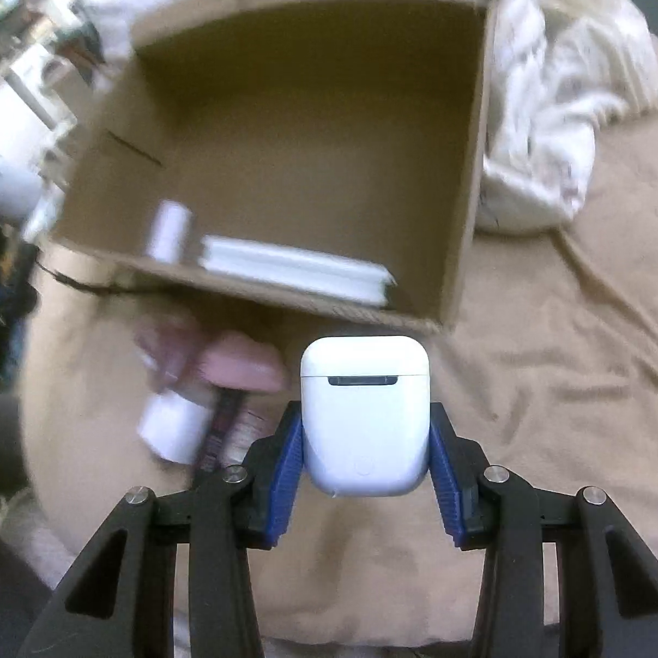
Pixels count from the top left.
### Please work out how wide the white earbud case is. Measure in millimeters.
39 mm

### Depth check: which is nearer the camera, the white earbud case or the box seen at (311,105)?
The white earbud case

